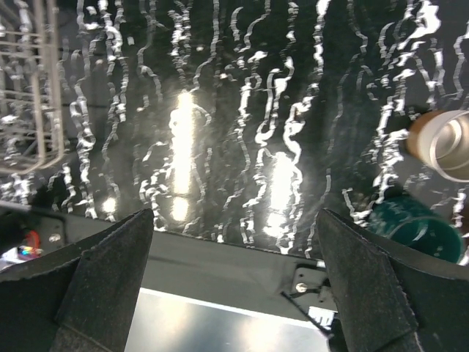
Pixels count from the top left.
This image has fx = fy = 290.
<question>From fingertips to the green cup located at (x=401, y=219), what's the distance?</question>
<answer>Close to 11.3in.</answer>
